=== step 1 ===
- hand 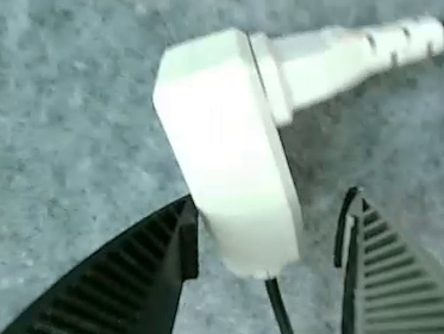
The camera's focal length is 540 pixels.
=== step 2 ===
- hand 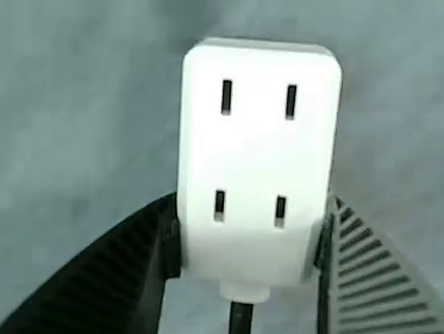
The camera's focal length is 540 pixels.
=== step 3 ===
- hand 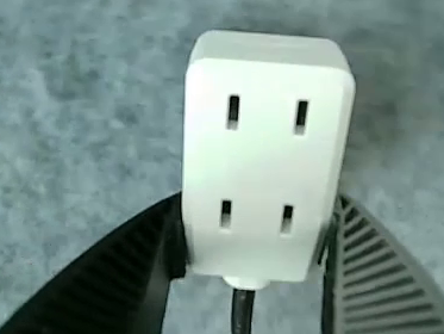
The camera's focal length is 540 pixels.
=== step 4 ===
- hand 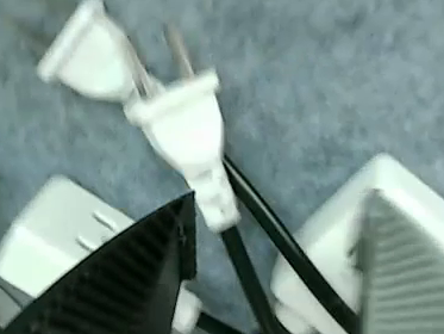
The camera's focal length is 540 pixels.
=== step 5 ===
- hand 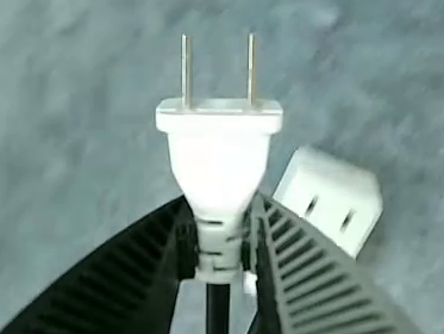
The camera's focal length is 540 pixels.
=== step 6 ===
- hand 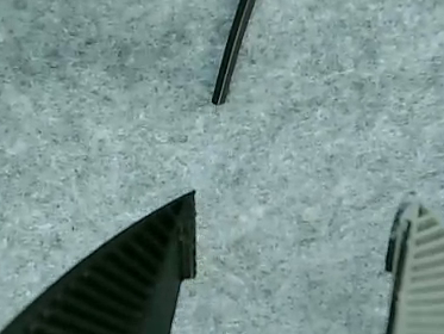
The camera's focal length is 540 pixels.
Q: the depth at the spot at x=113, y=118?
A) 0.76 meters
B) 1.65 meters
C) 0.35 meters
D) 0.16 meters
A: D
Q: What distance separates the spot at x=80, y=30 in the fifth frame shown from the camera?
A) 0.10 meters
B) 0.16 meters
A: B
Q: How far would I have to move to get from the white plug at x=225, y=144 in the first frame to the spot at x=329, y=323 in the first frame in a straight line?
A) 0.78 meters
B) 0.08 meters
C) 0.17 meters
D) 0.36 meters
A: B
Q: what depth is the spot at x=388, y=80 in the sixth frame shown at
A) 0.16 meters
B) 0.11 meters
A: A
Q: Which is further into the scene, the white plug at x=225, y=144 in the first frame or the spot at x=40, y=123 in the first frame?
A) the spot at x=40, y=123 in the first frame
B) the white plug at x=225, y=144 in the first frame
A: A
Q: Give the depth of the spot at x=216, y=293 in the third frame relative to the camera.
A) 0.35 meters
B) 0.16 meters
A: B
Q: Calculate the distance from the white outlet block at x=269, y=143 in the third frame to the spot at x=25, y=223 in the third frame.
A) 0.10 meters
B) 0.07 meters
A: B
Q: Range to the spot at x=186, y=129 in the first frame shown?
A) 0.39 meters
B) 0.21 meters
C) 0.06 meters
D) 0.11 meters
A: D
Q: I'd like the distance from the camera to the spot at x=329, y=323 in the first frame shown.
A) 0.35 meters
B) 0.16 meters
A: B
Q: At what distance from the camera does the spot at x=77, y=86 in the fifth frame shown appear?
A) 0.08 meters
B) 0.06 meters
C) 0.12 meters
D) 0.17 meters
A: D
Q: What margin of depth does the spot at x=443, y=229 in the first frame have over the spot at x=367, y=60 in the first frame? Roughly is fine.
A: 0.03 meters
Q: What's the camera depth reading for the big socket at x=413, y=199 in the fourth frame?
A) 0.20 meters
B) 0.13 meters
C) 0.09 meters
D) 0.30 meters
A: B
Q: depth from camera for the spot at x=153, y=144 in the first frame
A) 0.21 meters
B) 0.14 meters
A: B
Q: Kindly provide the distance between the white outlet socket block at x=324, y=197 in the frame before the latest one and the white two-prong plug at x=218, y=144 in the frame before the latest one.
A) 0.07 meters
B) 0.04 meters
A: A
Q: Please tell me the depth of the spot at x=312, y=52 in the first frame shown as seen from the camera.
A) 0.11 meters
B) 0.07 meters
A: A
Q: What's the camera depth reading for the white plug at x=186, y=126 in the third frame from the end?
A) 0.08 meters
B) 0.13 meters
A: B
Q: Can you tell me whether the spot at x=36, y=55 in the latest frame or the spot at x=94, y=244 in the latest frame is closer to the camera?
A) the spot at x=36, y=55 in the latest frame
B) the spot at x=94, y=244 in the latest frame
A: A
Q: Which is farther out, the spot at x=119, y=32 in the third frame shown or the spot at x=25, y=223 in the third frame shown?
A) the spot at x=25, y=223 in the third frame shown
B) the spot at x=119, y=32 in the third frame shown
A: A
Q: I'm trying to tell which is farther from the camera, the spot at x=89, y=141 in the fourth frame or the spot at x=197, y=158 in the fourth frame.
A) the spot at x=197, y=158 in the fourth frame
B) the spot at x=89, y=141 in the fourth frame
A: B
